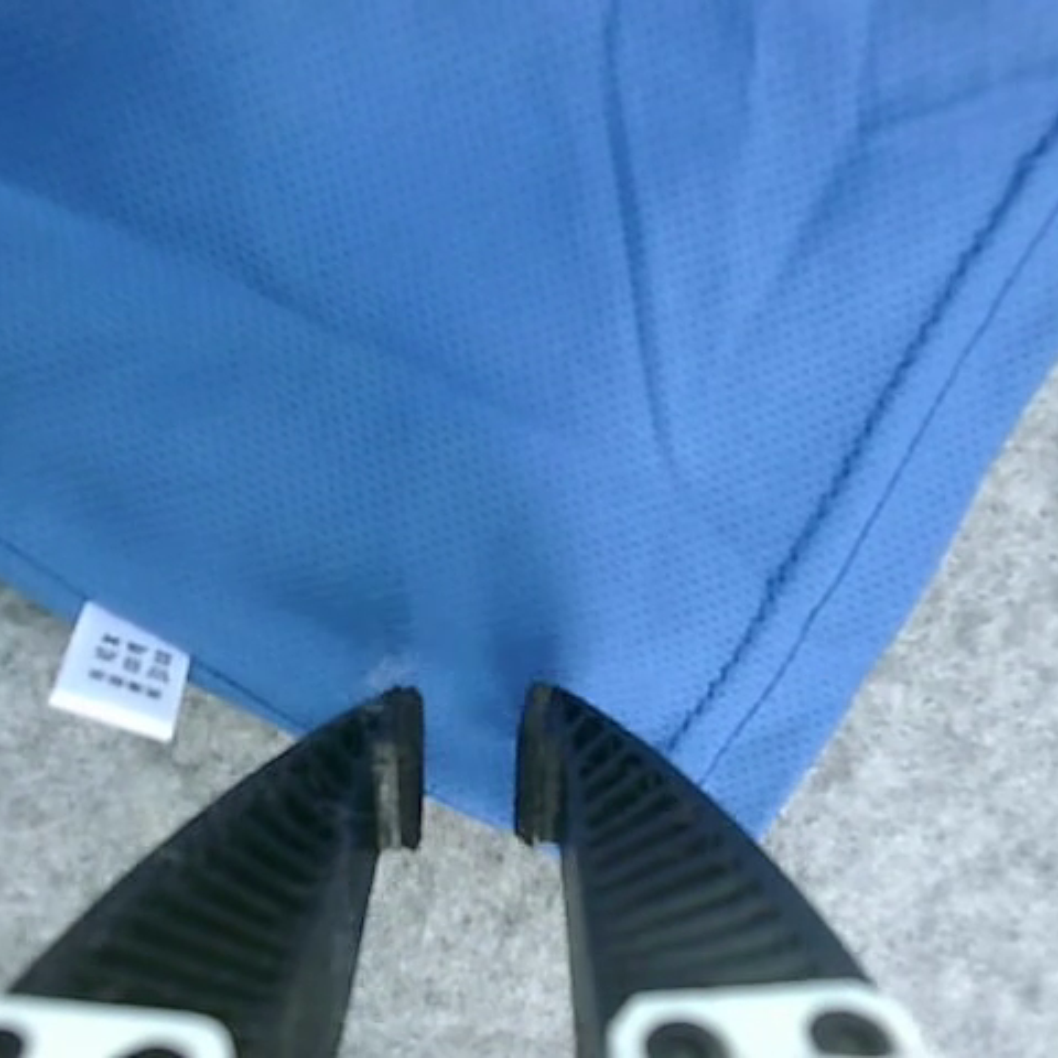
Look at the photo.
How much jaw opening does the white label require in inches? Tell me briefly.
Maybe 0.7 in.

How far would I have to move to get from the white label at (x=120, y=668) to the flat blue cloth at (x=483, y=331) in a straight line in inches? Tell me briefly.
Around 2.8 in, point to point.

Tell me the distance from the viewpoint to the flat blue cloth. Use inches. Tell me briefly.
5.6 in, roughly.

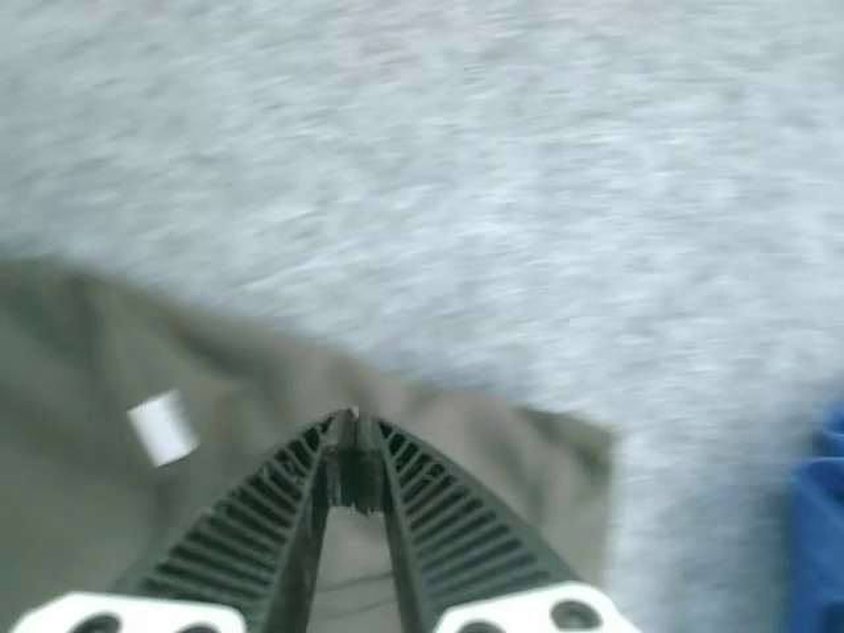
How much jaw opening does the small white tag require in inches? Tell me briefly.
Maybe 0.6 in.

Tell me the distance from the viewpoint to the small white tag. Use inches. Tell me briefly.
6.9 in, roughly.

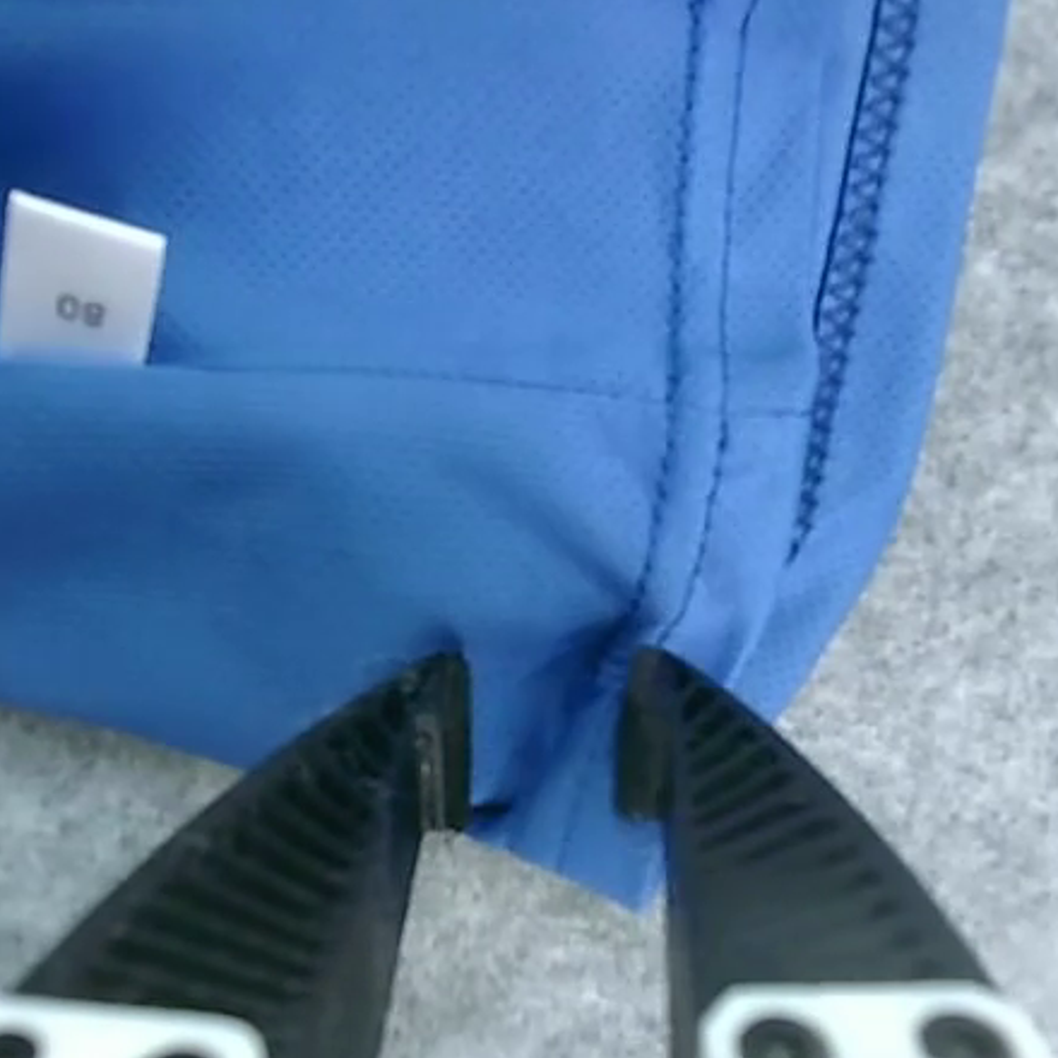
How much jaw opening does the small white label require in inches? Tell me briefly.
Maybe 0.6 in.

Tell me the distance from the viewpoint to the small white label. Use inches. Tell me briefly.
4.5 in, roughly.

